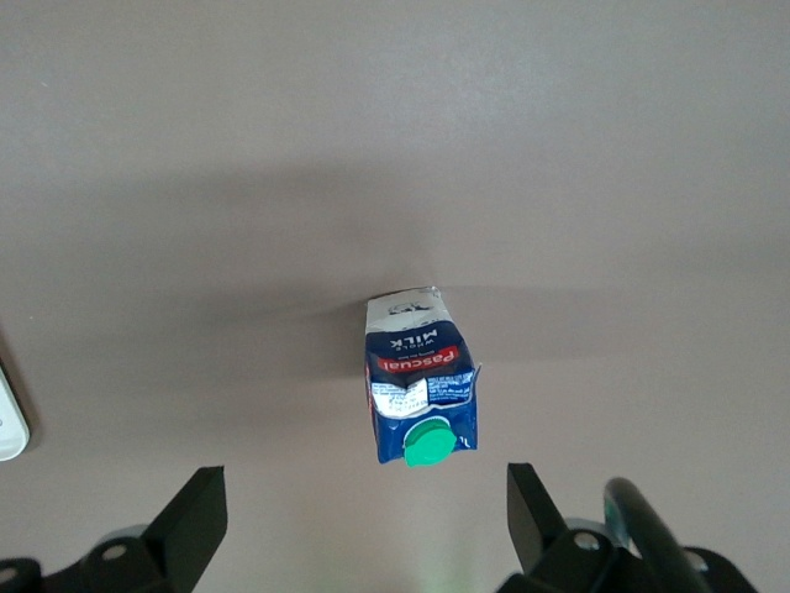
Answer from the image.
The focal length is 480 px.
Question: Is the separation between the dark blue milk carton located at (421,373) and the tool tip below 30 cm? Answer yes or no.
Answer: Yes.

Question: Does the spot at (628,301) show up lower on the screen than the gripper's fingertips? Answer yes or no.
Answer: No.

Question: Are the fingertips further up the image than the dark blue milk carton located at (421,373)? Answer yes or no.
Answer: No.

